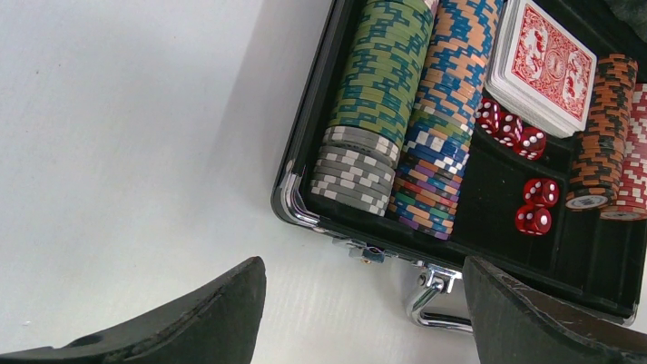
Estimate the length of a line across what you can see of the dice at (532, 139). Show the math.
True span ≈ 2.0 cm
Opposite edges: (524, 156), (538, 129)
Span in the image = √((538 − 524)² + (156 − 129)²) = 30 px
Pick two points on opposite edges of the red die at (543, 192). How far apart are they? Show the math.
True span ≈ 2.4 cm
Opposite edges: (524, 192), (559, 192)
Span in the image = 559 − 524 = 35 px
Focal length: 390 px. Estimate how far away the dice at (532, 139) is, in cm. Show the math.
Depth = focal length × true span ÷ span in the image = 390 × 2.0 ÷ 30 = 26.0 cm
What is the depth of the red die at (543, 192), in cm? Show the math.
Depth = focal length × true span ÷ span in the image = 390 × 2.4 ÷ 35 = 26.7 cm
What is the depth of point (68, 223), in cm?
16.1
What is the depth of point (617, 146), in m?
0.278
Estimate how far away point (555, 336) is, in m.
0.078
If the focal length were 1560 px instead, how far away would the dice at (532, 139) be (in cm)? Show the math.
Depth = focal length × true span ÷ span in the image = 1560 × 2.0 ÷ 30 = 104.0 cm
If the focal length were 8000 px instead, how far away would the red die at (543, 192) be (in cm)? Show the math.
Depth = focal length × true span ÷ span in the image = 8000 × 2.4 ÷ 35 = 548.6 cm
